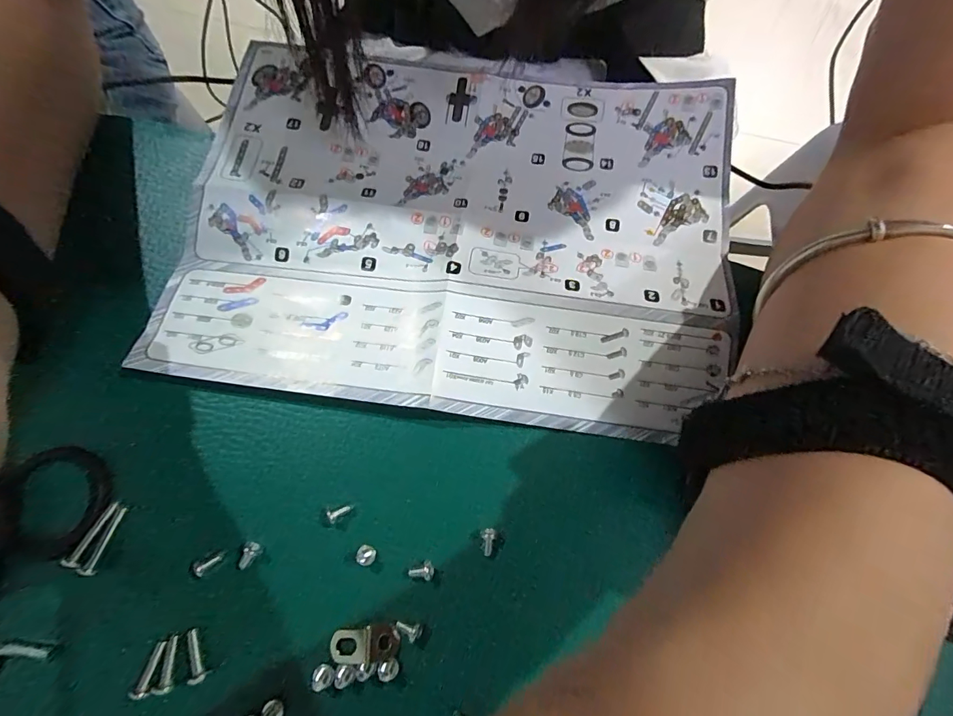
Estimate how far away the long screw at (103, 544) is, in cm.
14.4
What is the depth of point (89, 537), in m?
0.14
